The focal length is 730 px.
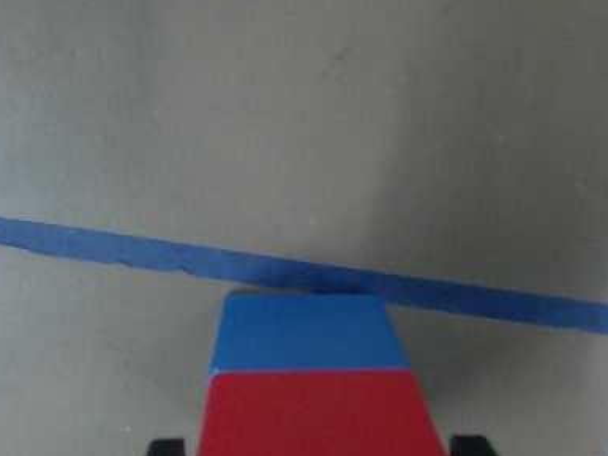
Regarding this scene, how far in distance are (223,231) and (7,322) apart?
7.4 cm

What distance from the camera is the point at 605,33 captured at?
8.10 inches

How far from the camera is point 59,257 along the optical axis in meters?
0.217

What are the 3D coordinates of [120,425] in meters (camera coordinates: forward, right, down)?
(0.234, -0.059, 0.063)

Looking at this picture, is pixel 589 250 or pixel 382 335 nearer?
pixel 382 335

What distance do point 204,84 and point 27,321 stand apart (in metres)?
0.092

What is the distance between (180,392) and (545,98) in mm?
140

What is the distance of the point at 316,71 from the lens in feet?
0.673

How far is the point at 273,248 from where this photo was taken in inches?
8.63

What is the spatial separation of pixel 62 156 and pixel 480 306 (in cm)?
13.2

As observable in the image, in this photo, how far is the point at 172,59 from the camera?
0.664 ft

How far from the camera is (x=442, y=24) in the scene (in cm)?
20.3

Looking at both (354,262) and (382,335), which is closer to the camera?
(382,335)

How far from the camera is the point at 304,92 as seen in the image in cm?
20.7

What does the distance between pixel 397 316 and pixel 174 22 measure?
0.357ft

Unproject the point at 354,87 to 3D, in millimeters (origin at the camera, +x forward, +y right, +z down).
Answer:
(207, 14, -40)

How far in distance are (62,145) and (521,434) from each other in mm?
169

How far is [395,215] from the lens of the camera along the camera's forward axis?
0.715 ft

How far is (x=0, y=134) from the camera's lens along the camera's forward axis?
206 mm

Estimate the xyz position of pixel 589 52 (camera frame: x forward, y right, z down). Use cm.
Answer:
(20.7, 7.9, -4.9)
